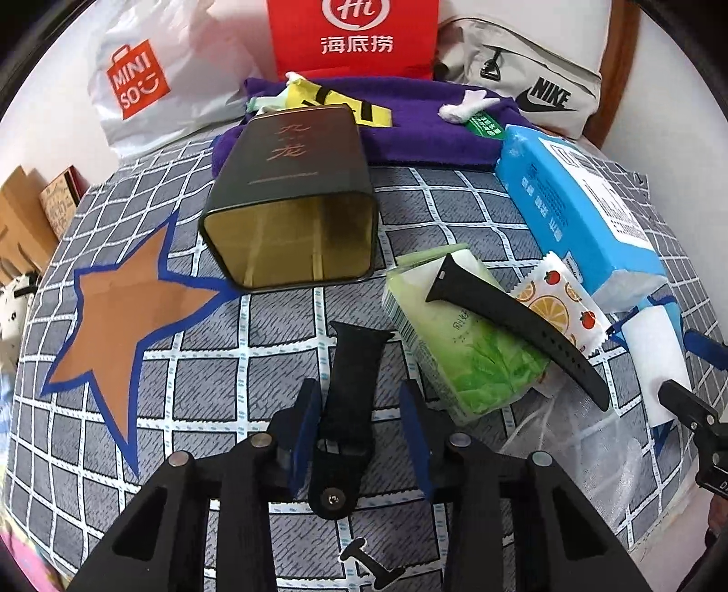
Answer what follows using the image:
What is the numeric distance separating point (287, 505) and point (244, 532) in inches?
2.61

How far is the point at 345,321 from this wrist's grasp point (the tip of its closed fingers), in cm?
3.5

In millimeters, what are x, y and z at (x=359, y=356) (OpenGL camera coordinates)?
(0, -19, -134)

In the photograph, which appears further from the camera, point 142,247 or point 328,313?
point 142,247

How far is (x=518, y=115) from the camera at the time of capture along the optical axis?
252 millimetres

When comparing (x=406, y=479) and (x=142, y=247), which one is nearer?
(x=406, y=479)

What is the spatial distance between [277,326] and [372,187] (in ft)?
0.272

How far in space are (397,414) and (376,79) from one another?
1.328 feet

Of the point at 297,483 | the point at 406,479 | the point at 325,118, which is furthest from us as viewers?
the point at 325,118

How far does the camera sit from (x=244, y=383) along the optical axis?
0.412 feet

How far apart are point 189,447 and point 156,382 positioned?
0.043 metres

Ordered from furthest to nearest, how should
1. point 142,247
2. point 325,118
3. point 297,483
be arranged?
point 142,247 > point 325,118 > point 297,483

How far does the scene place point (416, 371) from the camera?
0.131 metres

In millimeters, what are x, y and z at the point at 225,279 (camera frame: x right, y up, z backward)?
(-81, 22, -155)

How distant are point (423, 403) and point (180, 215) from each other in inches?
8.91

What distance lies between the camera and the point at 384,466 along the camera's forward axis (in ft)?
0.357

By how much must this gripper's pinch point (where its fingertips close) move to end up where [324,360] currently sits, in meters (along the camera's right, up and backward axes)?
(-0.017, 0.014, -0.002)

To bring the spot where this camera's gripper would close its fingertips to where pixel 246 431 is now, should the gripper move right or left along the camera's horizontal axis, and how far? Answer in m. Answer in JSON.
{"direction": "left", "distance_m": 0.051}

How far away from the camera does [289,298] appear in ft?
0.492

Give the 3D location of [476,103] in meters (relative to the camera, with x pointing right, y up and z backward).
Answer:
(0.143, 0.261, -0.246)

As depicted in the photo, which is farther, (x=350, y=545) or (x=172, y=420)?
(x=172, y=420)

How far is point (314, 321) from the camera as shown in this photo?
14.3 centimetres

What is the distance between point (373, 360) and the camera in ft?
0.436

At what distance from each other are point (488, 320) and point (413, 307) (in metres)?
0.035

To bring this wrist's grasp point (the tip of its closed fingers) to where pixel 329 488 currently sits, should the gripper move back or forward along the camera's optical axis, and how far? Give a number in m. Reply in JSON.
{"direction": "back", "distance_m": 0.029}

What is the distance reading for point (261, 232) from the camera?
11.5 cm

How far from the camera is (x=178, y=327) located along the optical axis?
0.139m
